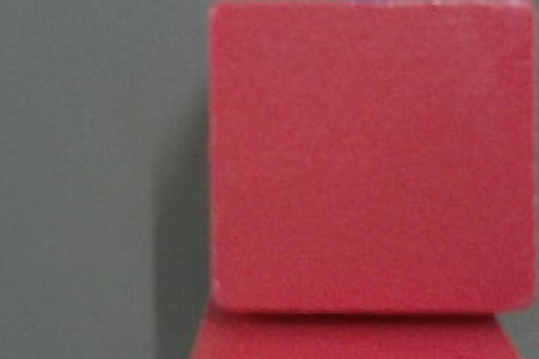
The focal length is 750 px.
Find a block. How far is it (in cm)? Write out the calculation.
Pixel: (374, 119)
Opposite edges: (211, 156), (534, 156)
Span in the image = 534 - 211 = 323 px
True span: about 5.1 cm
Depth = focal length * true span / span in the image = 750 * 5.1 / 323 = 11.8 cm
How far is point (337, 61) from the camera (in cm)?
11.9
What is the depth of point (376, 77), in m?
0.12
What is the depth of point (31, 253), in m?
0.17
